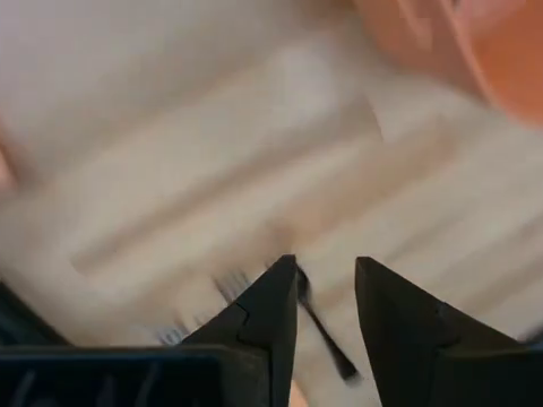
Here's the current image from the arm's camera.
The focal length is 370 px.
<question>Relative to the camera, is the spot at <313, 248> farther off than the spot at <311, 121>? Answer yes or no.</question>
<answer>Yes.</answer>
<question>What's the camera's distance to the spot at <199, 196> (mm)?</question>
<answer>252</answer>
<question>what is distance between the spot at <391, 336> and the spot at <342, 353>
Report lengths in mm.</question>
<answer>283</answer>
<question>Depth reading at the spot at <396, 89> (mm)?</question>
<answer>246</answer>
